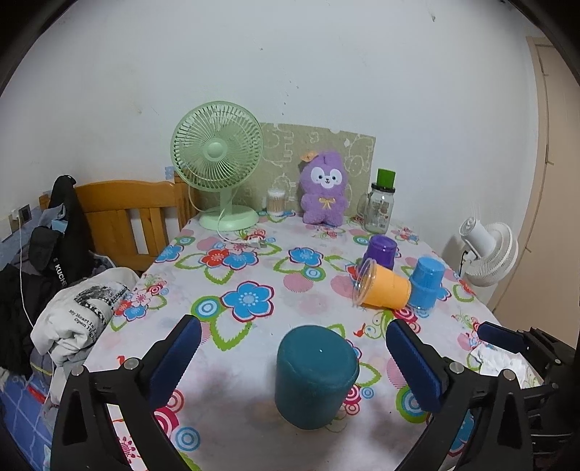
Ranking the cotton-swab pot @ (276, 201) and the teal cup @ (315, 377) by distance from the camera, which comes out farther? cotton-swab pot
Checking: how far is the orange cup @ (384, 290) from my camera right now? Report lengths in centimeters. 31.3
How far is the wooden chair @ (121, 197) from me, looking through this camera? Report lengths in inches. 24.1
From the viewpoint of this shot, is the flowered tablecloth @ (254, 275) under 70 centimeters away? yes
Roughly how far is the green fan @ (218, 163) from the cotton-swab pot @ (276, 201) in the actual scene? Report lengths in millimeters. 255
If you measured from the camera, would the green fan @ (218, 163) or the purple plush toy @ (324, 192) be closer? green fan
